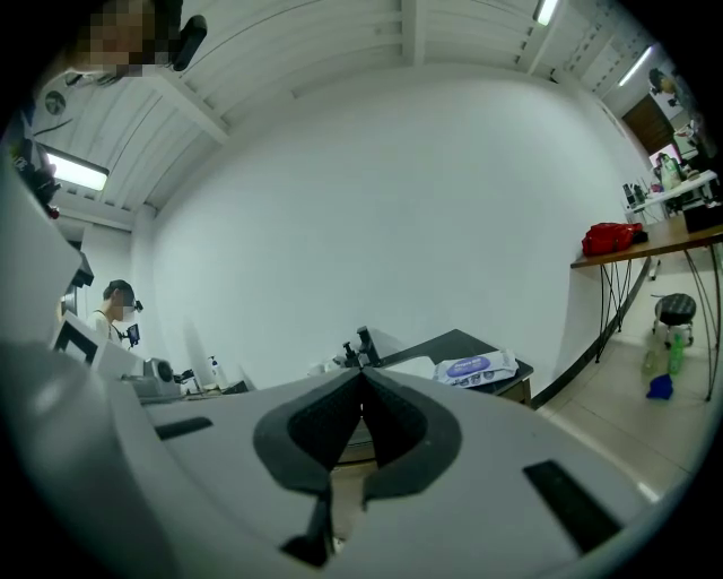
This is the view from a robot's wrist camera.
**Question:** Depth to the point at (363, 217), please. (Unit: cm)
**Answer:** 79.7

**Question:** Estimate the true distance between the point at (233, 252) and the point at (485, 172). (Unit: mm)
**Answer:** 1536

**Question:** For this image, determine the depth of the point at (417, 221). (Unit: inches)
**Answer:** 30.1

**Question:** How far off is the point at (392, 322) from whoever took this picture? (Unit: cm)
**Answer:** 76.3

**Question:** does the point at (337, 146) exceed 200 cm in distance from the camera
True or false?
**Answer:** false

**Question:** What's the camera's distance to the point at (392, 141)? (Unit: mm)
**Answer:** 797

